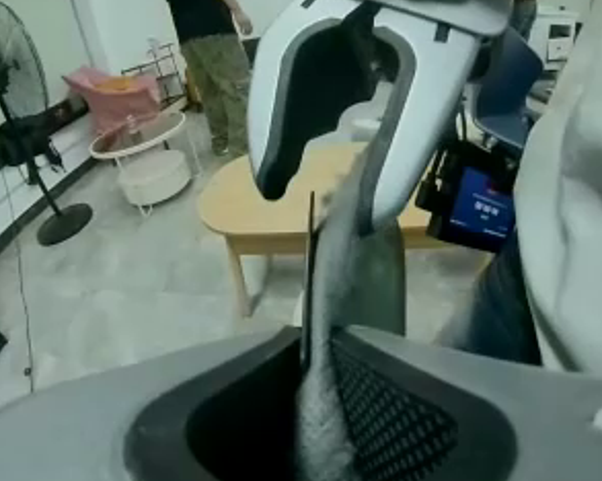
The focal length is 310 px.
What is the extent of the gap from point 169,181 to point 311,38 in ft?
6.288

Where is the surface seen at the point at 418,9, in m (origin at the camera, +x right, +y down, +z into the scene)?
(0.055, -0.105, 0.111)

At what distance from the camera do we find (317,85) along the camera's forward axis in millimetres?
159

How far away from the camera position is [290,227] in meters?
0.849

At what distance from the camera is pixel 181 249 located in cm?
157.2

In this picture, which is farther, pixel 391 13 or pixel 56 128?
pixel 56 128

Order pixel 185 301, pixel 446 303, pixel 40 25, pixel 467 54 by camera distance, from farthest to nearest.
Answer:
pixel 40 25 > pixel 185 301 > pixel 446 303 > pixel 467 54

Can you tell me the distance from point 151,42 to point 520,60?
3.731m

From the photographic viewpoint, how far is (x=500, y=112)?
1.219 metres

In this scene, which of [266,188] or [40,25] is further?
[40,25]

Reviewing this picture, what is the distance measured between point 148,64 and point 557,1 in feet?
15.856

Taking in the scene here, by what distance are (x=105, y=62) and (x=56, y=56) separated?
1.734 ft

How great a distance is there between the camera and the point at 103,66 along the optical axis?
2.585 m

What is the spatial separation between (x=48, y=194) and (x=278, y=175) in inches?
92.44

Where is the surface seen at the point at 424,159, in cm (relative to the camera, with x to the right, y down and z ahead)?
(5.0, -3.2, 11.6)

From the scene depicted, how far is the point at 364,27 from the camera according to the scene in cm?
13.6

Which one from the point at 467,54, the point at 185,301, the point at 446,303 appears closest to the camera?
the point at 467,54

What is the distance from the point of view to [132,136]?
1.807 m

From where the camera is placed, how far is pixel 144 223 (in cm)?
179.6

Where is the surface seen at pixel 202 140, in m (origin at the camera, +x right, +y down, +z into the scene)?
(-0.898, -0.873, 2.610)

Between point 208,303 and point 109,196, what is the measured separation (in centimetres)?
143.4

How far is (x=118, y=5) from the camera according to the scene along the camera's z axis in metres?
2.471

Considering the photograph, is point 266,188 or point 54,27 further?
point 54,27
